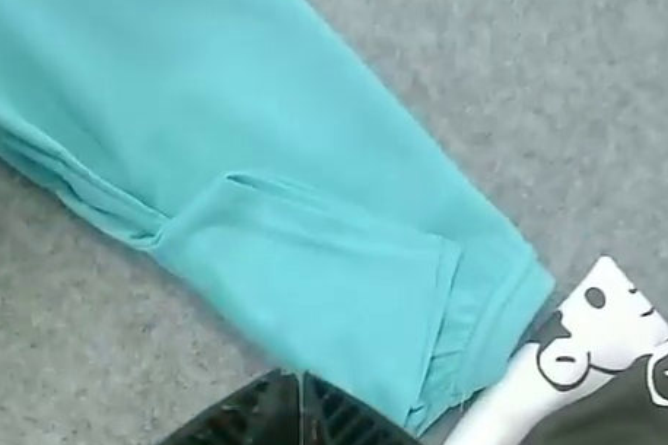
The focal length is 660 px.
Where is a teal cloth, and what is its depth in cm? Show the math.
Location: (175, 95)
Edge pixels: (132, 247), (310, 7)
Size in the image = √((310 − 132)² + (247 − 7)²) = 299 px
Real size ≈ 13.4 cm
Distance = focal length × real size ÷ size in the image = 660 × 13.4 ÷ 299 = 29.6 cm
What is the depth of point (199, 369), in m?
0.29
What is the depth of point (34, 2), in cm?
27.8
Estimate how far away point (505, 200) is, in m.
0.32
